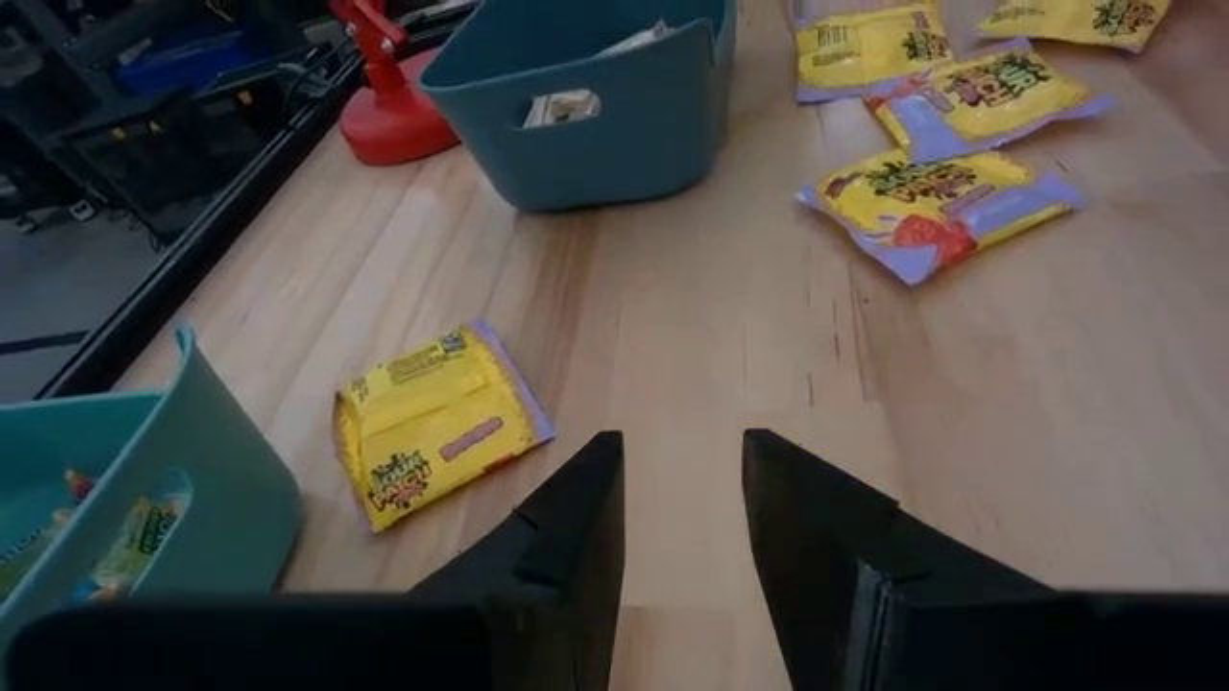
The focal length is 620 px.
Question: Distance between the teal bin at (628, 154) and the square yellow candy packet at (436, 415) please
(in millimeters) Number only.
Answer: 146

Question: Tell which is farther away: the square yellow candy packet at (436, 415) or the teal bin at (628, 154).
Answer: teal bin

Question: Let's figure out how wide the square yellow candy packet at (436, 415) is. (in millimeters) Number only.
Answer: 74

